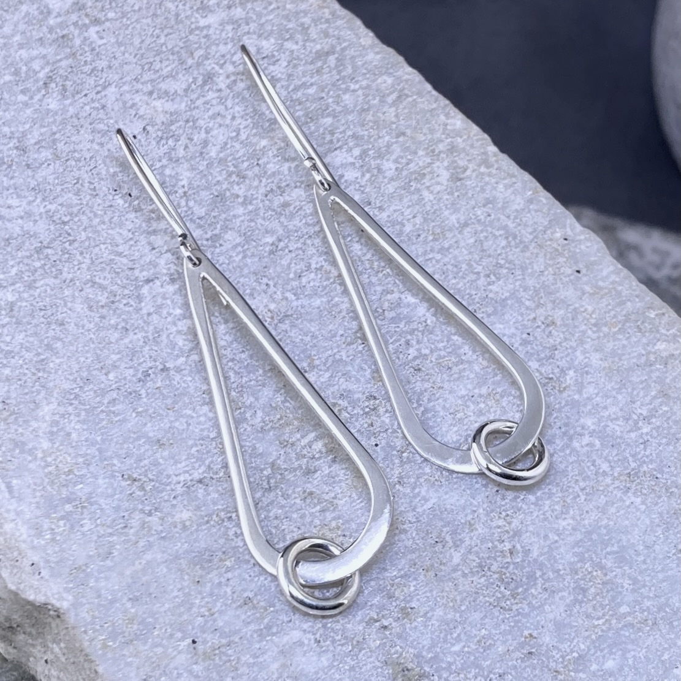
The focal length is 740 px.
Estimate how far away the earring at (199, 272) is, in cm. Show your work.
Opposite edges: (118, 136), (392, 498)
Real size ~ 5.6 cm
Size in pixels = sqrt((392 - 118)**2 + (498 - 136)**2) = 454 px
Depth = focal length * real size / size in pixels = 740 * 5.6 / 454 = 9.1 cm
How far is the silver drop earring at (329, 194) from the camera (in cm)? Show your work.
Opposite edges: (240, 50), (543, 394)
Real size ~ 5.9 cm
Size in pixels = sqrt((543 - 240)**2 + (394 - 50)**2) = 458 px
Depth = focal length * real size / size in pixels = 740 * 5.9 / 458 = 9.5 cm
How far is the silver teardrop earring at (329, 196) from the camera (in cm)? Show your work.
Opposite edges: (243, 58), (545, 401)
Real size ~ 5.9 cm
Size in pixels = sqrt((545 - 243)**2 + (401 - 58)**2) = 457 px
Depth = focal length * real size / size in pixels = 740 * 5.9 / 457 = 9.6 cm
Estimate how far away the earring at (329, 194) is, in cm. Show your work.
Opposite edges: (240, 50), (543, 394)
Real size ~ 5.9 cm
Size in pixels = sqrt((543 - 240)**2 + (394 - 50)**2) = 458 px
Depth = focal length * real size / size in pixels = 740 * 5.9 / 458 = 9.5 cm
